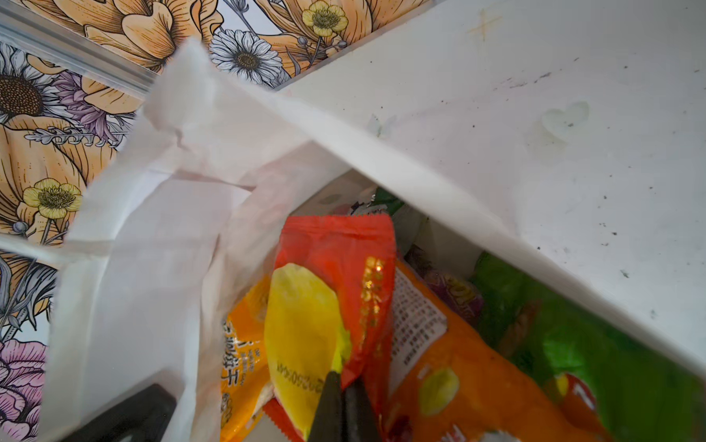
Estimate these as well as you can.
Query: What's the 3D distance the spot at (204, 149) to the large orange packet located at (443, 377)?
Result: 0.101 metres
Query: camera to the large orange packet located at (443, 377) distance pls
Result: 0.087 metres
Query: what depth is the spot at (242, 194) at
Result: 0.108 metres
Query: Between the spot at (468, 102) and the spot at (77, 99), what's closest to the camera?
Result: the spot at (468, 102)
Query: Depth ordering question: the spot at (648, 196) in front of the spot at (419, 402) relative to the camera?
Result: no
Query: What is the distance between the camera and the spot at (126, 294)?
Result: 0.089 metres
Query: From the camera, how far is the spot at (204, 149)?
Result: 0.078 metres
